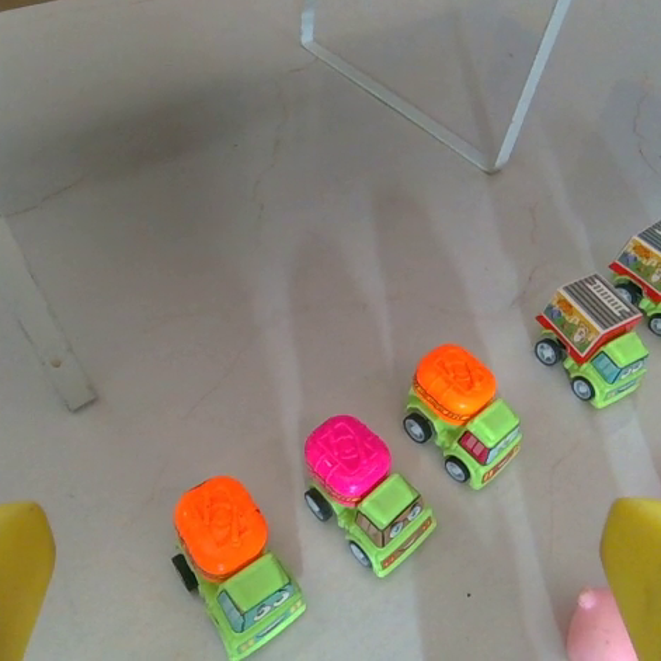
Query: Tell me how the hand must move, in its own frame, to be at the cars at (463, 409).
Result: right 5.3 cm; down 4.7 cm; forward 10.4 cm
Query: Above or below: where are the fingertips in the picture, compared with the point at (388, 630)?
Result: above
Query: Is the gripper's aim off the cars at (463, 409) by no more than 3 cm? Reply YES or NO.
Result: NO
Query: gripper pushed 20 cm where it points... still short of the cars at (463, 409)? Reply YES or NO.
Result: NO
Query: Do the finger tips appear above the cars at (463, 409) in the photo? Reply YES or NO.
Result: NO
